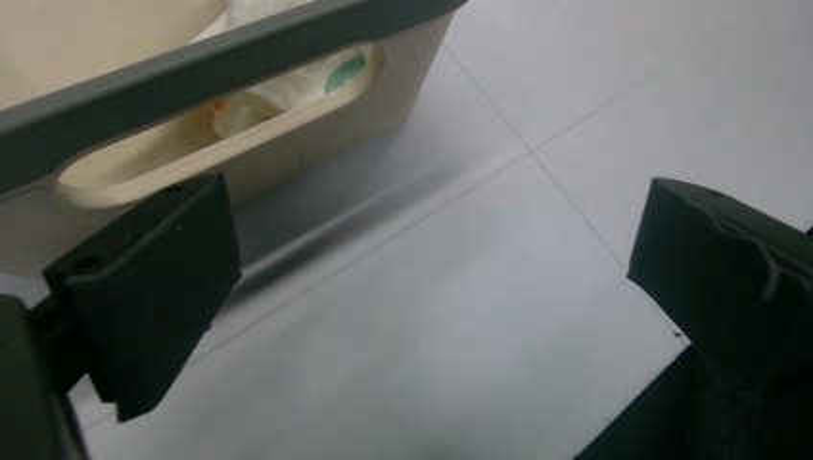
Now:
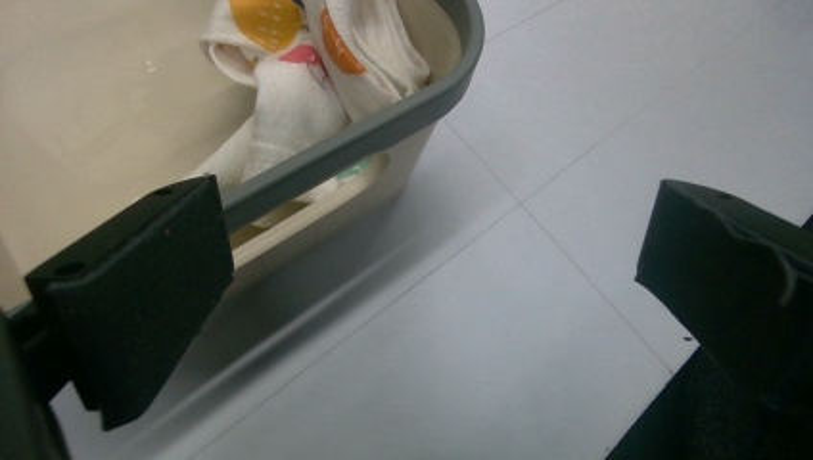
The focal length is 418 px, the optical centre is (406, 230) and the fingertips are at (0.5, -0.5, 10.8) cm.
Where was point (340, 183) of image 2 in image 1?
[327, 91]
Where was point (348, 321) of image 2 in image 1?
[331, 259]
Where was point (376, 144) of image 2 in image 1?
[365, 30]
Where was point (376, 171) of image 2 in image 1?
[371, 77]
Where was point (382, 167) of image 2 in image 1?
[377, 72]
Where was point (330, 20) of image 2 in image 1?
out of view
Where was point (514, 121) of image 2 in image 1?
[530, 65]
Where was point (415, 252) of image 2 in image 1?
[412, 191]
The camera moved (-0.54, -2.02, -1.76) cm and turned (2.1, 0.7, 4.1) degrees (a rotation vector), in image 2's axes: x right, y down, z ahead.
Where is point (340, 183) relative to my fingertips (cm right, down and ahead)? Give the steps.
Same point in image 1: (327, 91)
Lens distortion: small
Without the rotation = (327, 91) rotated by (-2.1, -0.7, -4.1) degrees = (313, 114)
Parallax in y = 114 - 183 = -69 px
Pixels from centre = 114 - 230 = -116 px
Depth = (focal length * move down - pixels from centre * move ahead) / parallax = (418 * (-2.02) - (-116) * (-1.76)) / (-69) = (-844.36 - 204.16) / (-69) = -1048.52 / (-69) = 15.2 cm
Right of the camera = (x - centre x) * depth / focal length = (340 - 406) * 15.2 / 418 = -2.4 cm
Down from the camera = (y - centre y) * depth / focal length = (183 - 230) * 15.2 / 418 = -1.7 cm
From the fingertips = (right, down, depth) - fingertips = (-2.4, -1.7, 15.2) - (0.5, -0.5, 10.8) = (-2.9, -1.2, 4.4) cm
Would closing now pinch that exact spot? no
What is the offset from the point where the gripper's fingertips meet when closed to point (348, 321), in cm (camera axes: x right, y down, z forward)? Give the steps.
Same point in image 1: (331, 259)
Lens distortion: small
Without the rotation = (331, 259) rotated by (-2.1, -0.7, -4.1) degrees = (328, 280)
Parallax in y = 280 - 321 = -41 px
Pixels from centre = 280 - 230 = 50 px
Depth = (focal length * move down - pixels from centre * move ahead) / parallax = (418 * (-2.02) - 50 * (-1.76)) / (-41) = (-844.36 - (-88)) / (-41) = -756.36 / (-41) = 18.4 cm
Right of the camera = (x - centre x) * depth / focal length = (348 - 406) * 18.4 / 418 = -2.6 cm
Down from the camera = (y - centre y) * depth / focal length = (321 - 230) * 18.4 / 418 = 4.0 cm
From the fingertips = (right, down, depth) - fingertips = (-2.6, 4.0, 18.4) - (0.5, -0.5, 10.8) = (-3.1, 4.5, 7.6) cm
Would closing now pinch that exact spot? no
